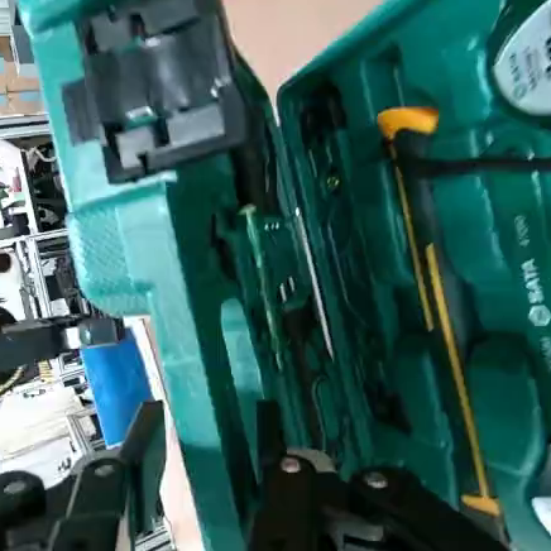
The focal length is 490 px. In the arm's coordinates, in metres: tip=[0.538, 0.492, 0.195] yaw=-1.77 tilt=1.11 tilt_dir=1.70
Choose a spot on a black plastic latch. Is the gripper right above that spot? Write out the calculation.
Black plastic latch: pixel (158, 96)
Spot straight below the gripper: (531, 301)
Offset right in the image ≈ -0.007 m
Offset up in the image ≈ 0.099 m
Image right, in the arm's axes = (cos(yaw), sin(yaw)) = (cos(-1.77), sin(-1.77)) = (-0.198, -0.980)
Image up, in the arm's axes = (-sin(yaw), cos(yaw)) = (0.980, -0.198)
Move = offset right · image right + offset up · image up = -0.007 · (-0.198, -0.980) + 0.099 · (0.980, -0.198) = (0.098, -0.013) m
Goal = tip + move = (0.538, 0.492) + (0.098, -0.013) = (0.636, 0.479) m
Length of the move = √(0.098² + (-0.013)²) = 0.099 m
Lined up (within 0.02 m)? 0.099 ≥ 0.02, so no
